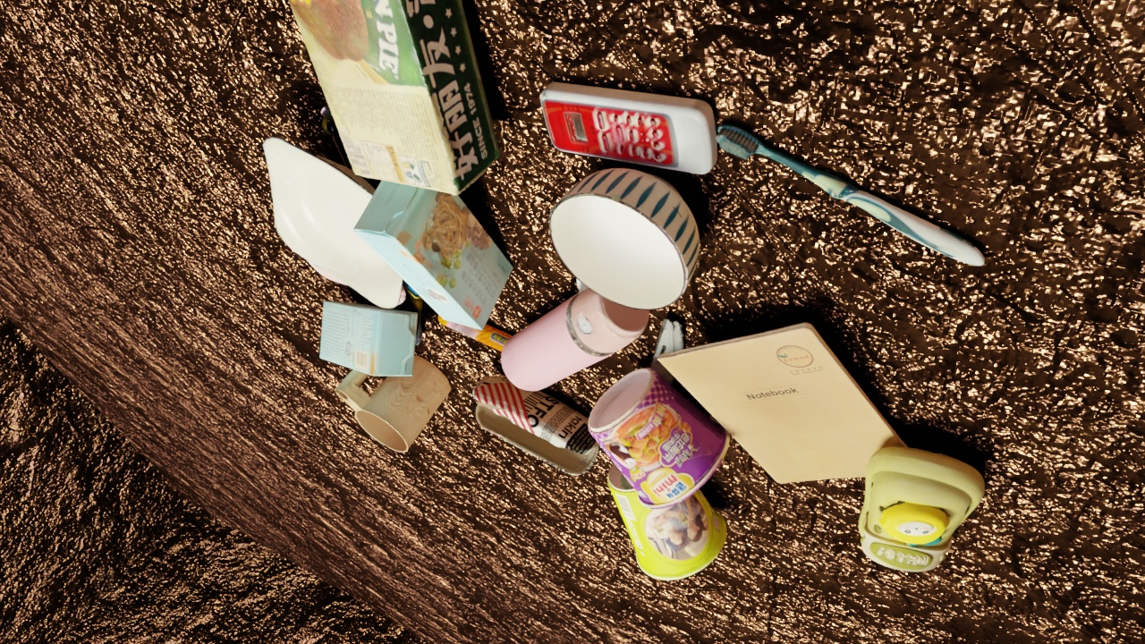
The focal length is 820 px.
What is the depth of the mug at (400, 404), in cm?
108.0
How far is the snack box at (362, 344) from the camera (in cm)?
98.5
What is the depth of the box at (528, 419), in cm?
97.7
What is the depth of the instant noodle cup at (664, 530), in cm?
92.1
